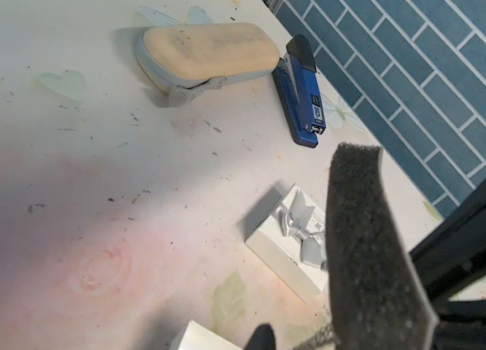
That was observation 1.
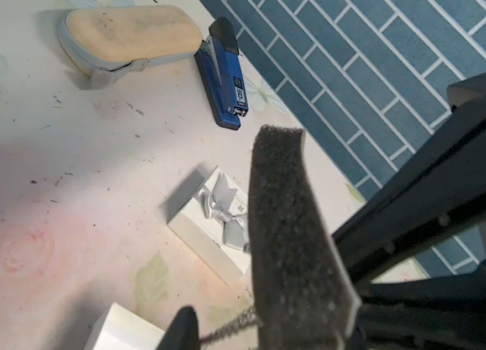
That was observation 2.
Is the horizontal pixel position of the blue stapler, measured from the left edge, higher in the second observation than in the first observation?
no

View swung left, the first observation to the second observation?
no

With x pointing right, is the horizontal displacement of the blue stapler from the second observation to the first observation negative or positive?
positive

